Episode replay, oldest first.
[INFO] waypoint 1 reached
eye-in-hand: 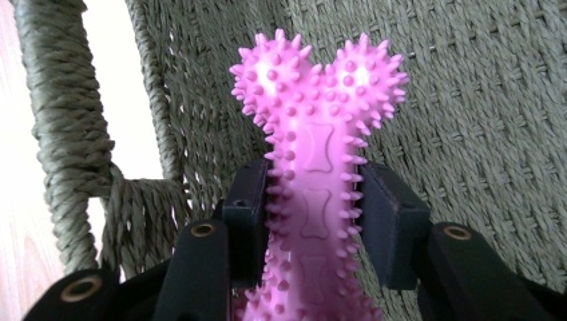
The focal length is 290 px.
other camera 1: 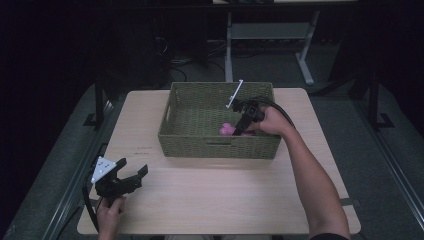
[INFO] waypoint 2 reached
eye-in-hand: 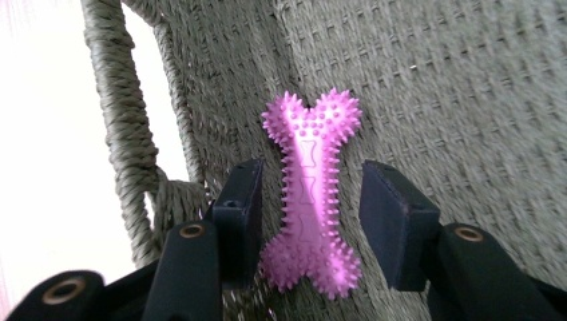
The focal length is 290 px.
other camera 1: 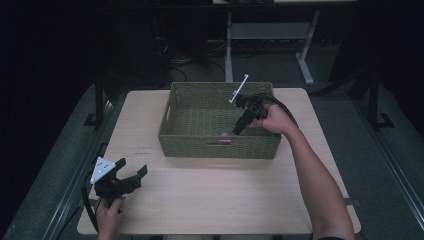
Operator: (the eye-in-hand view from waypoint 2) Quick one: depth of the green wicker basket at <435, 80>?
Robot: Approx. 18.2 cm
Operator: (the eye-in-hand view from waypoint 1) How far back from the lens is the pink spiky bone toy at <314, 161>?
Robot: Approx. 7.6 cm
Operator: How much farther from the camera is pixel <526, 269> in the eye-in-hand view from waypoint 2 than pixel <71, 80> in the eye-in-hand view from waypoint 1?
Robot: 9.2 cm
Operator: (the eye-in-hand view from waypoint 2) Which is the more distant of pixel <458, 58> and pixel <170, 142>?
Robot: Pixel <170, 142>
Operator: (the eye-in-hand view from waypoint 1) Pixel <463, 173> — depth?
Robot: Approx. 15.5 cm
